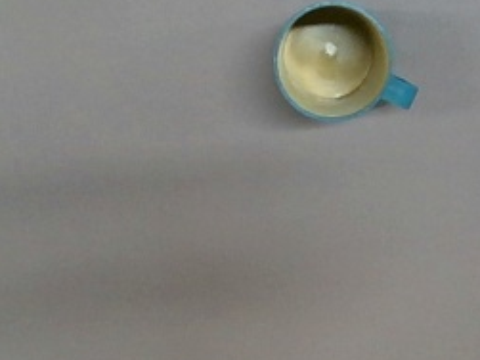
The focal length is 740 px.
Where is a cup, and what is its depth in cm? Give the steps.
Position in the image: (331, 50)
Edges: (274, 71), (391, 50)
Apparent size = √((391 − 274)² + (71 − 50)²) = 119 px
Real size ≈ 9.3 cm
Distance from the camera = focal length × real size / apparent size = 740 × 9.3 / 119 = 57.8 cm
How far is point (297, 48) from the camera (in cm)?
60.1
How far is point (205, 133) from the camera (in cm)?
61.6
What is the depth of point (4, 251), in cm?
63.9
